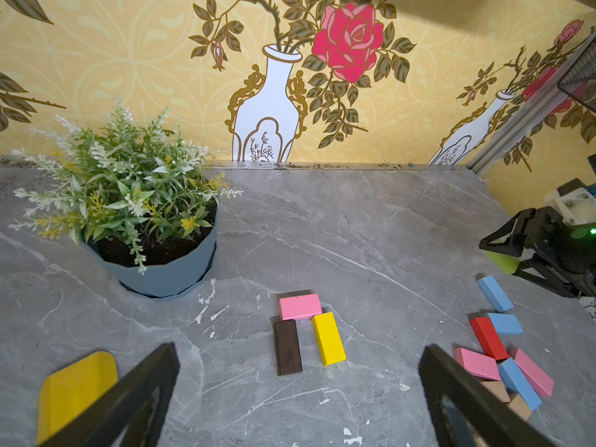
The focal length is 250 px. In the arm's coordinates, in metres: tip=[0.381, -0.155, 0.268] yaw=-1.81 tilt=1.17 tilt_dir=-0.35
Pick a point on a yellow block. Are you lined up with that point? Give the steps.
Yellow block: at (328, 339)
Going straight down, the gripper lands at: (238, 407)
Offset right in the image ≈ 0.112 m
Offset up in the image ≈ 0.073 m
Image right, in the arm's axes = (cos(yaw), sin(yaw)) = (cos(-1.81), sin(-1.81)) = (-0.237, -0.972)
Image up, in the arm's axes = (-sin(yaw), cos(yaw)) = (0.972, -0.237)
Move = offset right × image right + offset up × image up = 0.112 × (-0.237, -0.972) + 0.073 × (0.972, -0.237) = (0.044, -0.126) m
Target = tip + move = (0.381, -0.155) + (0.044, -0.126) = (0.425, -0.281) m
Length of the move = √(0.044² + (-0.126)²) = 0.133 m
Lined up (within 0.02 m)? 0.133 ≥ 0.02, so no
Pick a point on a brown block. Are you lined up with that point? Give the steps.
Brown block: at (287, 347)
Going straight down, the gripper lands at: (238, 407)
Offset right in the image ≈ 0.053 m
Offset up in the image ≈ 0.059 m
Image right, in the arm's axes = (cos(yaw), sin(yaw)) = (cos(-1.81), sin(-1.81)) = (-0.237, -0.972)
Image up, in the arm's axes = (-sin(yaw), cos(yaw)) = (0.972, -0.237)
Move = offset right × image right + offset up × image up = 0.053 × (-0.237, -0.972) + 0.059 × (0.972, -0.237) = (0.045, -0.065) m
Target = tip + move = (0.381, -0.155) + (0.045, -0.065) = (0.426, -0.220) m
Length of the move = √(0.045² + (-0.065)²) = 0.079 m
Lined up (within 0.02 m)? 0.079 ≥ 0.02, so no
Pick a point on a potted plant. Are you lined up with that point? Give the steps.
Potted plant: at (163, 271)
Going straight down, the gripper lands at: (238, 407)
Offset right in the image ≈ -0.094 m
Offset up in the image ≈ 0.092 m
Image right, in the arm's axes = (cos(yaw), sin(yaw)) = (cos(-1.81), sin(-1.81)) = (-0.237, -0.972)
Image up, in the arm's axes = (-sin(yaw), cos(yaw)) = (0.972, -0.237)
Move = offset right × image right + offset up × image up = -0.094 × (-0.237, -0.972) + 0.092 × (0.972, -0.237) = (0.112, 0.070) m
Target = tip + move = (0.381, -0.155) + (0.112, 0.070) = (0.493, -0.085) m
Length of the move = √(0.112² + 0.070²) = 0.132 m
Lined up (within 0.02 m)? 0.132 ≥ 0.02, so no
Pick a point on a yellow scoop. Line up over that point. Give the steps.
Yellow scoop: at (76, 387)
Going straight down, the gripper lands at: (238, 407)
Offset right in the image ≈ -0.166 m
Offset up in the image ≈ 0.013 m
Image right, in the arm's axes = (cos(yaw), sin(yaw)) = (cos(-1.81), sin(-1.81)) = (-0.237, -0.972)
Image up, in the arm's axes = (-sin(yaw), cos(yaw)) = (0.972, -0.237)
Move = offset right × image right + offset up × image up = -0.166 × (-0.237, -0.972) + 0.013 × (0.972, -0.237) = (0.052, 0.158) m
Target = tip + move = (0.381, -0.155) + (0.052, 0.158) = (0.433, 0.003) m
Length of the move = √(0.052² + 0.158²) = 0.166 m
Lined up before the move (within 0.02 m)? 0.166 ≥ 0.02, so no
